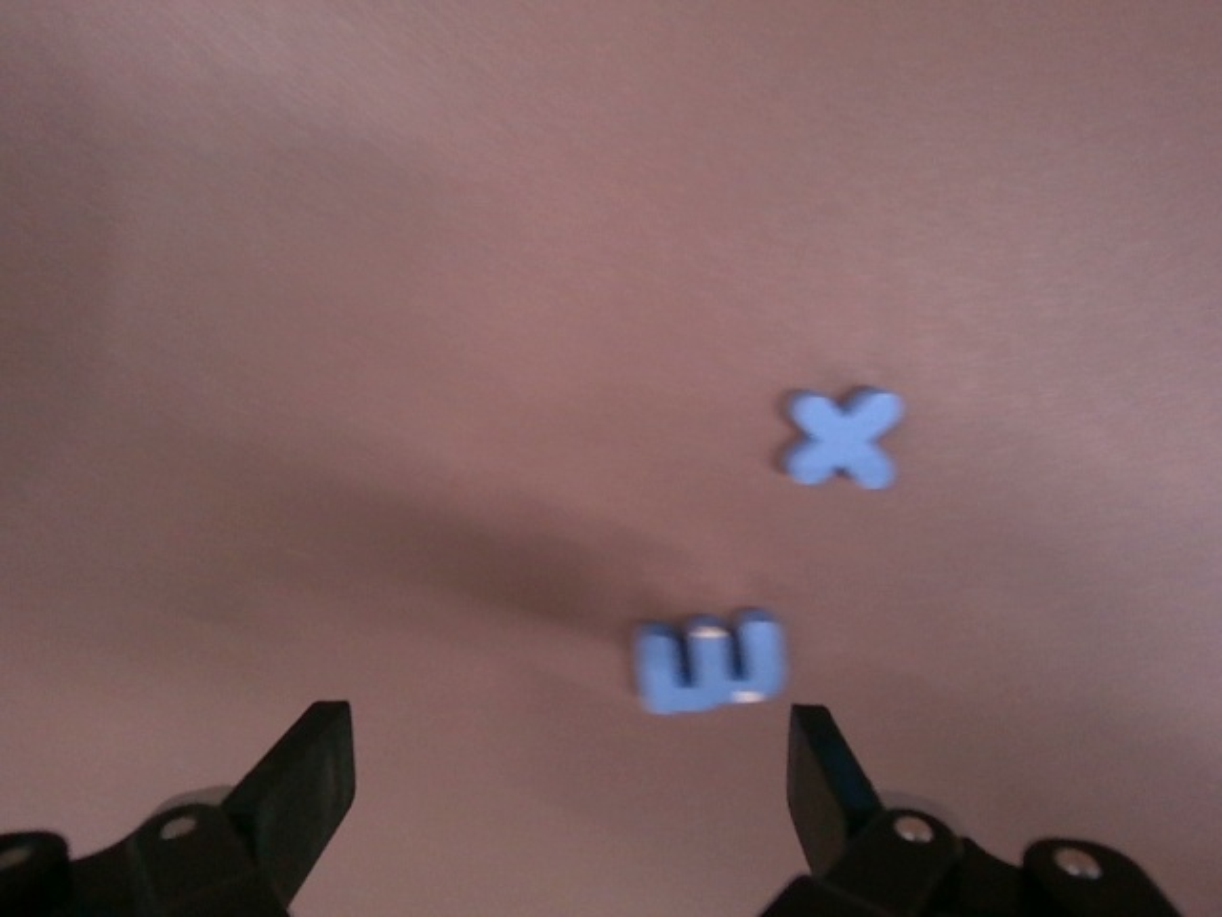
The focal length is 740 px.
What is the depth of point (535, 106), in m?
0.164
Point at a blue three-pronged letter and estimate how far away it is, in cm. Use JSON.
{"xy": [711, 660], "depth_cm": 19.3}
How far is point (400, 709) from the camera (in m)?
0.203
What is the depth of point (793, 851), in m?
0.218
